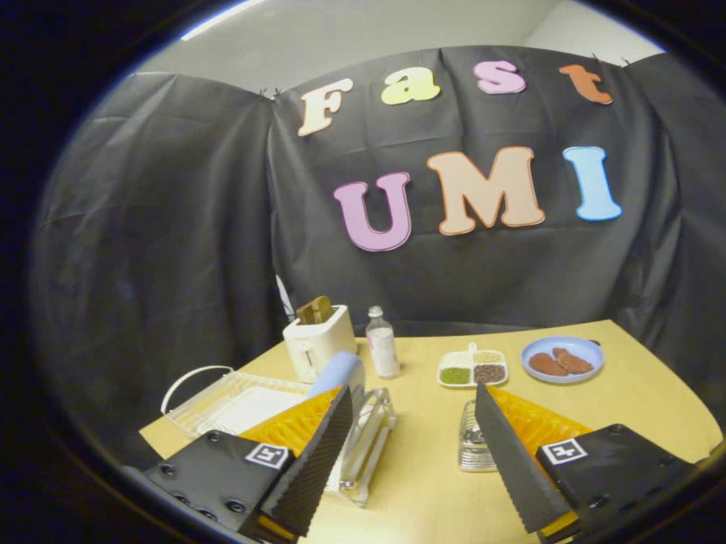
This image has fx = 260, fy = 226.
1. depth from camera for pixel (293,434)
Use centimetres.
8.8 centimetres.
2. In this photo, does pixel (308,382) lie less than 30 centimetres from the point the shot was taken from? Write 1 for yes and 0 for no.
0
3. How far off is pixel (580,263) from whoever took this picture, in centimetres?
61.3 centimetres.
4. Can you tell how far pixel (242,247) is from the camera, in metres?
0.983 metres.
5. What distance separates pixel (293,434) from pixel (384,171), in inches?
37.1 inches.
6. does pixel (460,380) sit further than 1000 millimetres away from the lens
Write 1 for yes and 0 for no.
0
